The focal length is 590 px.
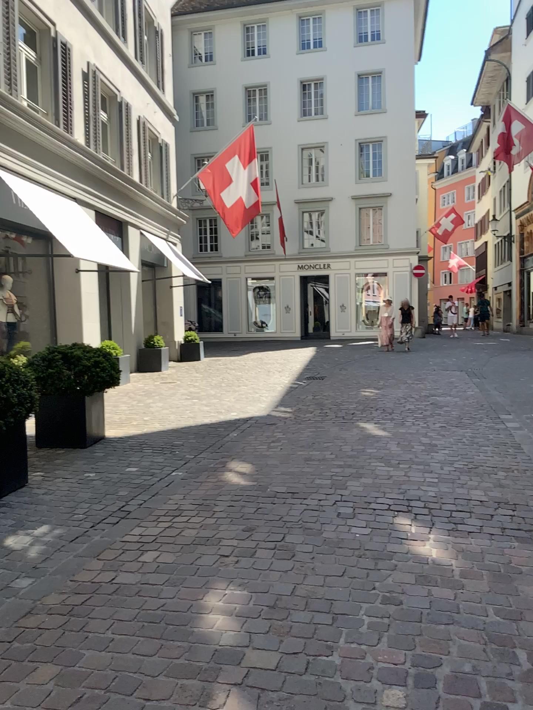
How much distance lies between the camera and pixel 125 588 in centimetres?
275

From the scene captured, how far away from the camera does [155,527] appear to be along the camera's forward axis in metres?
3.53

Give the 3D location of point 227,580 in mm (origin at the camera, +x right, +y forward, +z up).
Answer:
(-189, 2791, -1072)

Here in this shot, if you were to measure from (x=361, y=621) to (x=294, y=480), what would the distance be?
200cm

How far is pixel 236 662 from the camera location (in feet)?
7.02

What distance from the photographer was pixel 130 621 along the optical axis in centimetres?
245

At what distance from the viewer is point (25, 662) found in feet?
7.24

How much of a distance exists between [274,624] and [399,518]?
1.39m

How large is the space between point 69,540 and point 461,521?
2.28 metres

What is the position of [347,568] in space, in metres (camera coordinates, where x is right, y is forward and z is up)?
(0.39, 2.88, -1.05)

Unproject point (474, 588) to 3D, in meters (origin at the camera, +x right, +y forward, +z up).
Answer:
(0.94, 2.68, -1.07)

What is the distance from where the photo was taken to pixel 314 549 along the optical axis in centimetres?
312

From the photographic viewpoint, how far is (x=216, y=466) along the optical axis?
4.85 m

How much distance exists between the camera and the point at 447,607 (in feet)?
8.21

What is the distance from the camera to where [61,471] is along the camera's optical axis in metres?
4.85
